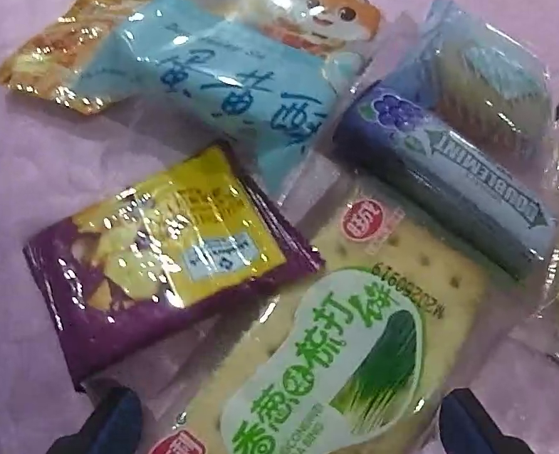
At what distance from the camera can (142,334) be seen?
0.096 m

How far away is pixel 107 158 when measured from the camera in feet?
0.419

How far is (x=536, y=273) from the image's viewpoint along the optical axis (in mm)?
121

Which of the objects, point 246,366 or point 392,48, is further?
point 392,48

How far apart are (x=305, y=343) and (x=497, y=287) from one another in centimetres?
6.4

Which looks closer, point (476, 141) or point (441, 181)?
point (441, 181)

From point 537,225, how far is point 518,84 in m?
0.059

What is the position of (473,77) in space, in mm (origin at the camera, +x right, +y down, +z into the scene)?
(68, -54, 138)

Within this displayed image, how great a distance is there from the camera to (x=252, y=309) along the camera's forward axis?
10.2 centimetres

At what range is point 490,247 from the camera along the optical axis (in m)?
0.117

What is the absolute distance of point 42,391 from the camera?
0.317 ft

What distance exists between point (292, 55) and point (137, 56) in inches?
1.67

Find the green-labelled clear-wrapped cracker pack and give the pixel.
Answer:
(326, 400)

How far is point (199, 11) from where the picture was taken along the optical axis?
4.43 inches

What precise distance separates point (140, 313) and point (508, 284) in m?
0.104

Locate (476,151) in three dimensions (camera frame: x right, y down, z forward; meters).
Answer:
(0.058, -0.023, 0.119)

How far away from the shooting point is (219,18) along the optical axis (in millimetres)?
114

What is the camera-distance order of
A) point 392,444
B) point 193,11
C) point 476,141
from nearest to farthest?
point 392,444
point 193,11
point 476,141
